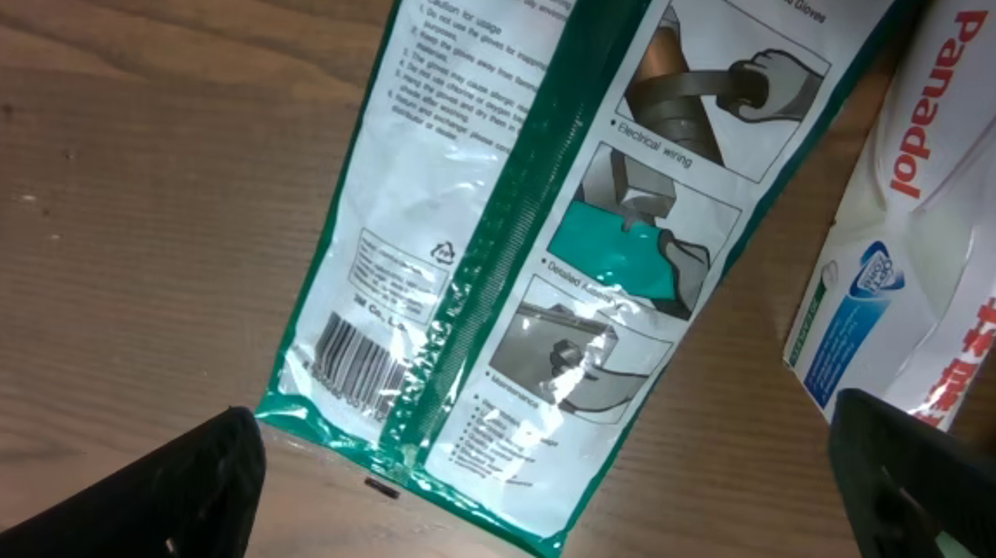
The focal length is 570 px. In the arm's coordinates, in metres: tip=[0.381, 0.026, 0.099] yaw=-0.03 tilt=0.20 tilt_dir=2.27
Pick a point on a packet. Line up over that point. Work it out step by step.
Packet: pixel (547, 210)
Going straight down, the gripper lands at: (572, 276)
Gap right in the picture ≈ -0.008 m
Gap up in the picture ≈ 0.021 m
Picture right, in the arm's axes = (cos(yaw), sin(yaw)) = (cos(-0.03), sin(-0.03)) = (1.000, -0.030)
Picture up, in the arm's axes = (-sin(yaw), cos(yaw)) = (0.030, 1.000)
Move = gap right × picture right + gap up × picture up = -0.008 × (1.000, -0.030) + 0.021 × (0.030, 1.000) = (-0.007, 0.021) m
Goal = tip + move = (0.381, 0.026) + (-0.007, 0.021) = (0.374, 0.047) m
Distance to move = √((-0.007)² + 0.021²) = 0.022 m
Already lined up (within 0.02 m)? 0.022 ≥ 0.02, so no
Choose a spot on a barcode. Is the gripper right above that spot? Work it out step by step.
Barcode: pixel (358, 369)
Going straight down, the gripper lands at: (572, 276)
Gap right in the picture ≈ -0.079 m
Gap up in the picture ≈ -0.043 m
Picture right, in the arm's axes = (cos(yaw), sin(yaw)) = (cos(-0.03), sin(-0.03)) = (1.000, -0.030)
Picture up, in the arm's axes = (-sin(yaw), cos(yaw)) = (0.030, 1.000)
Move = gap right × picture right + gap up × picture up = -0.079 × (1.000, -0.030) + (-0.043) × (0.030, 1.000) = (-0.080, -0.041) m
Goal = tip + move = (0.381, 0.026) + (-0.080, -0.041) = (0.301, -0.015) m
Distance to move = √((-0.080)² + (-0.041)²) = 0.090 m
Lined up (within 0.02 m)? 0.090 ≥ 0.02, so no
